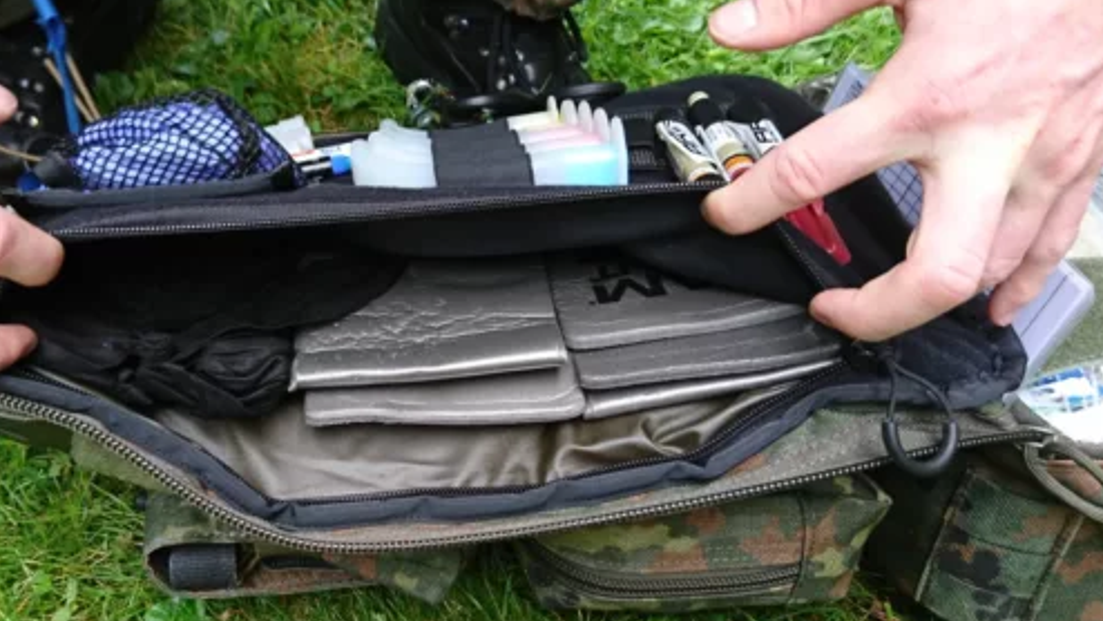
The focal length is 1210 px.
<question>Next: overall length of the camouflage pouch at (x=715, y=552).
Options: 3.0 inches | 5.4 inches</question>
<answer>5.4 inches</answer>
